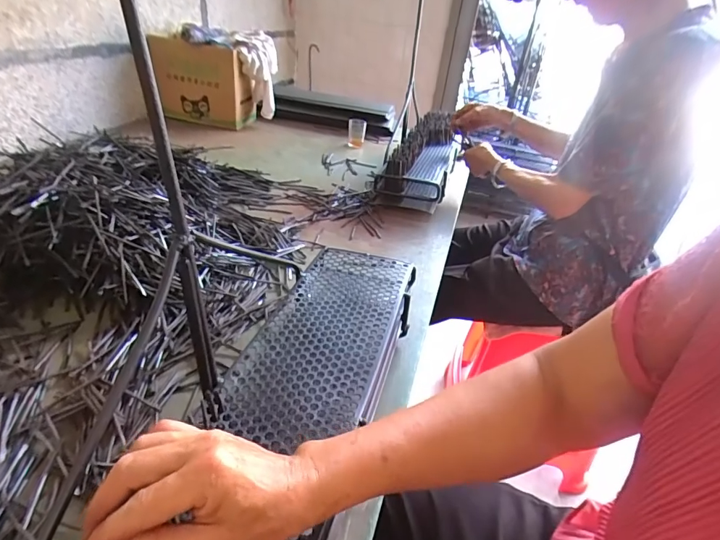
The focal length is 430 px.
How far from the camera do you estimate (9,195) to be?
583 millimetres

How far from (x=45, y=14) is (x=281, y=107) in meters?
0.67

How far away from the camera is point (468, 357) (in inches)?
56.76

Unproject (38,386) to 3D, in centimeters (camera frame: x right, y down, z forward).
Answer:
(-37.0, 13.4, 49.4)

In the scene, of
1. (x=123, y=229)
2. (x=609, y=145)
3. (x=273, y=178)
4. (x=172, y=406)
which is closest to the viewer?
(x=172, y=406)

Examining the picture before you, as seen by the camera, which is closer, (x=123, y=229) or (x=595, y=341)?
(x=595, y=341)

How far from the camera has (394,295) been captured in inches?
21.98

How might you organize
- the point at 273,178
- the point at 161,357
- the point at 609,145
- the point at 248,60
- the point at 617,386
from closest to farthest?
the point at 617,386 → the point at 161,357 → the point at 609,145 → the point at 273,178 → the point at 248,60

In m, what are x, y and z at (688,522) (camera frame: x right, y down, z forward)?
(0.165, 0.127, 0.215)

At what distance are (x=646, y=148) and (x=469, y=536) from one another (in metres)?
0.64

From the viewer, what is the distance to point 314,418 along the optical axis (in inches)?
15.27

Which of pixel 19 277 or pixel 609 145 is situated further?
pixel 609 145

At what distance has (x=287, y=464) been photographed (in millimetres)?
278

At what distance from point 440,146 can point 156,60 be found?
926 mm

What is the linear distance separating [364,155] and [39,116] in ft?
2.99

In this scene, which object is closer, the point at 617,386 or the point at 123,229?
the point at 617,386

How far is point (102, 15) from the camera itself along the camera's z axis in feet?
4.10

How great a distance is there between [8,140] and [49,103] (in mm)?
153

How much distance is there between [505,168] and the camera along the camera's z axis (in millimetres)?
936

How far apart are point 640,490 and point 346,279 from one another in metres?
0.40

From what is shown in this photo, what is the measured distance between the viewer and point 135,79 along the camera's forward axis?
141.5 cm

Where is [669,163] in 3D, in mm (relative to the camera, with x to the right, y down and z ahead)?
(516, -177, 714)

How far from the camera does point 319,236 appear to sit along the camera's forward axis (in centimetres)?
87.2
